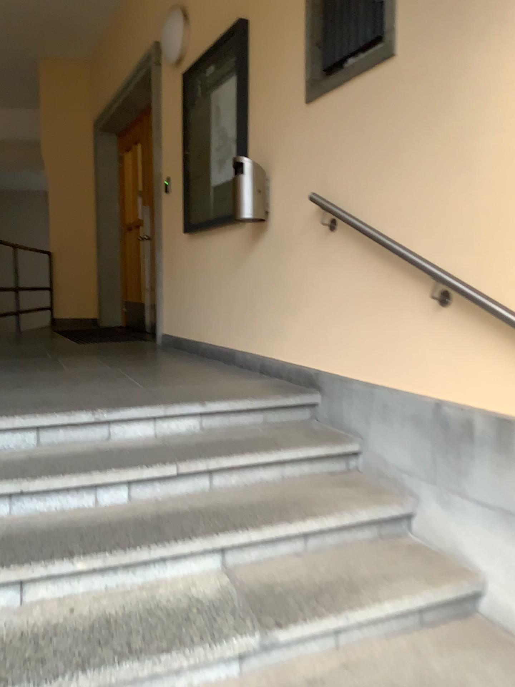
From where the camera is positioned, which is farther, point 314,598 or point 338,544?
point 338,544

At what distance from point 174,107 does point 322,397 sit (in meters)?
3.10

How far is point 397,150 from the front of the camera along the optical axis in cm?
217

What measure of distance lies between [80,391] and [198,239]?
183cm

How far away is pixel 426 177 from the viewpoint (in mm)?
2033

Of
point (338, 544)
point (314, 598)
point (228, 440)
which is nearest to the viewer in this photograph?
point (314, 598)

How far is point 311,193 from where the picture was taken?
2.73 meters

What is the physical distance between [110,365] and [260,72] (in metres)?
1.93

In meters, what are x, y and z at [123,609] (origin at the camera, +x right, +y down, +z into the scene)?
(-0.38, 0.79, 1.63)

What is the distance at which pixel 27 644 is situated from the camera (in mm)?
1463

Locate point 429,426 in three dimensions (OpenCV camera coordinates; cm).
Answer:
(61, 32, 201)

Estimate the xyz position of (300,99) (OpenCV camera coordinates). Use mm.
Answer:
(216, -1163, 2793)

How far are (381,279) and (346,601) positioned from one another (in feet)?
3.95

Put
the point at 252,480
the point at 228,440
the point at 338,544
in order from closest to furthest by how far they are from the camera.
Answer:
the point at 338,544, the point at 252,480, the point at 228,440

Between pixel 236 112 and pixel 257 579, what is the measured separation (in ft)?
8.79

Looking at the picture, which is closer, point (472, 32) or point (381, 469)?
point (472, 32)

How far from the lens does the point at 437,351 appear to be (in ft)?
6.63

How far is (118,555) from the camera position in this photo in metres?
1.72

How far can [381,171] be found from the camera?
227cm

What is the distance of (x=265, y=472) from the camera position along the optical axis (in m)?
2.21

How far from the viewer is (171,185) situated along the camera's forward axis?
472 centimetres

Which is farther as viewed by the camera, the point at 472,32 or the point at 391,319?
the point at 391,319

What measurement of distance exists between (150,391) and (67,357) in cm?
142
